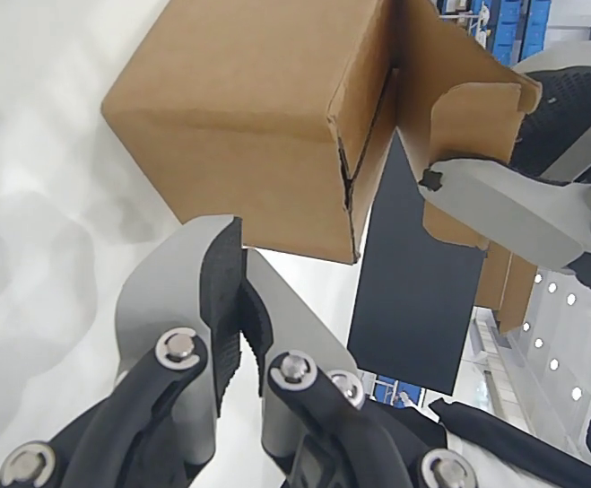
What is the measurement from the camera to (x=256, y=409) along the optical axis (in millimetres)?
337

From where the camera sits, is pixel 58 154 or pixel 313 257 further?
pixel 313 257

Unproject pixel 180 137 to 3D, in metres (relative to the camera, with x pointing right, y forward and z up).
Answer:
(-0.037, 0.137, 0.035)

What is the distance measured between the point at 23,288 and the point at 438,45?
0.15 meters

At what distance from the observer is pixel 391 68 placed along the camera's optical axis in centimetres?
16.7

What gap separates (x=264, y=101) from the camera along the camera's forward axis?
12.4 centimetres

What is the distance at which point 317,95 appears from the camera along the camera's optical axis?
0.399 feet

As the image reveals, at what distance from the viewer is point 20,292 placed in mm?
119

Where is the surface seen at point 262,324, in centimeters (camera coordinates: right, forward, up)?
(-0.8, 9.9, -1.9)

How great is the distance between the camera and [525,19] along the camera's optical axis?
22.117 feet

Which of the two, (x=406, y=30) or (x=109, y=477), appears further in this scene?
(x=406, y=30)

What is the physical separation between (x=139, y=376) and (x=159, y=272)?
0.02 m

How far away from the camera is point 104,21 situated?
0.444 ft

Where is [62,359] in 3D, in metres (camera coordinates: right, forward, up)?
(-0.081, 0.138, -0.040)

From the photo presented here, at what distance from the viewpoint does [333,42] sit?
0.13 meters

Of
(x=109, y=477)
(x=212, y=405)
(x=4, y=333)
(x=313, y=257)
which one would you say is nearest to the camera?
(x=109, y=477)

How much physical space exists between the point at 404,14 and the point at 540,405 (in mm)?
7335

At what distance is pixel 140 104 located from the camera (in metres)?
0.13

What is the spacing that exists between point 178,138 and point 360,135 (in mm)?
59

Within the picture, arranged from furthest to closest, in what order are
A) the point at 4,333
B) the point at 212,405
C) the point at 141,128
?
the point at 141,128 > the point at 4,333 > the point at 212,405

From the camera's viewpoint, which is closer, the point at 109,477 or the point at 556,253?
the point at 109,477

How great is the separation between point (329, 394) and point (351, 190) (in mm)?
79

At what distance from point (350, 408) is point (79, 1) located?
137mm
